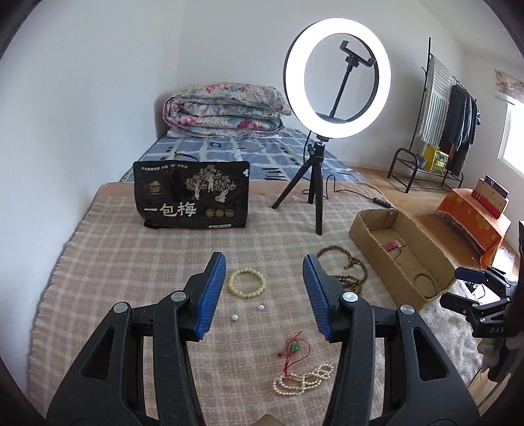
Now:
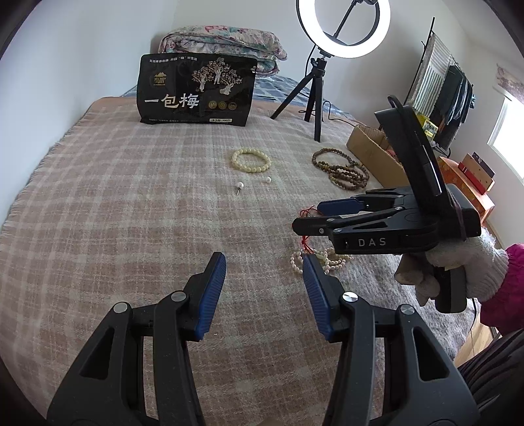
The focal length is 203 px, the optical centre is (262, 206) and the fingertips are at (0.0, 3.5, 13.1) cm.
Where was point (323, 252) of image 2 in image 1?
[302, 376]
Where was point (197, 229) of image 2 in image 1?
[199, 361]
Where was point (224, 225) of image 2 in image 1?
[220, 357]
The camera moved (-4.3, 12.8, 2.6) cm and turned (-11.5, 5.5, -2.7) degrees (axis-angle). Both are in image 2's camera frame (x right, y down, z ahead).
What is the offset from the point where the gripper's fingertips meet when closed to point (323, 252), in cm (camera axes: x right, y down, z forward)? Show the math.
Same point in image 1: (302, 376)
Lens distortion: too large to triangulate
Depth by eye ~ 20.3 cm
Right of the camera ~ 6.5 cm
Down from the camera ~ 4.8 cm
From the fingertips = (right, down, depth) - fingertips = (6.5, 4.8, 20.3) - (0.0, 3.5, 13.1) = (6.5, 1.3, 7.2) cm
If I closed now, would that point be between the fingertips? no
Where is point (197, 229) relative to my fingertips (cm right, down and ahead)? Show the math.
Same point in image 1: (199, 361)
Lens distortion: too large to triangulate
Depth by eye ~ 19.4 cm
Right of the camera ~ -6.5 cm
Down from the camera ~ 2.2 cm
From the fingertips = (right, down, depth) - fingertips = (-6.5, 2.2, 19.4) - (0.0, 3.5, 13.1) = (-6.5, -1.3, 6.3) cm
If I closed now, would that point be between the fingertips? no
